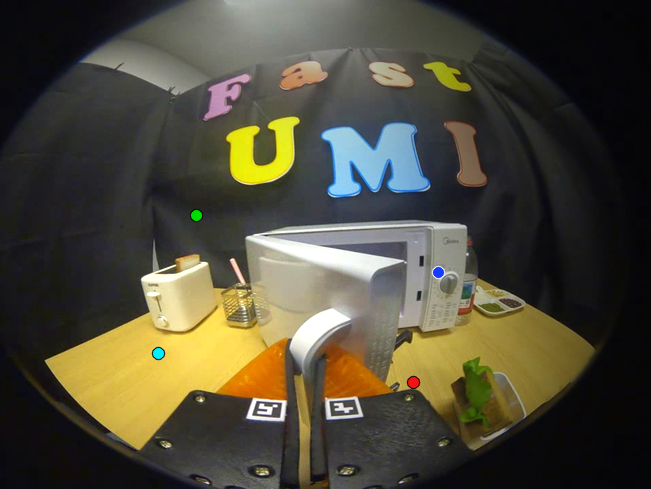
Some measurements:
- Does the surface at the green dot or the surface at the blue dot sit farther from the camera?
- The surface at the green dot
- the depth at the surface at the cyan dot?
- 12.3 in
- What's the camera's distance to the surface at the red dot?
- 10.1 in
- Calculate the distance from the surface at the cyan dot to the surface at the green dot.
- 26.4 in
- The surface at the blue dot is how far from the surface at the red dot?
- 8.7 in
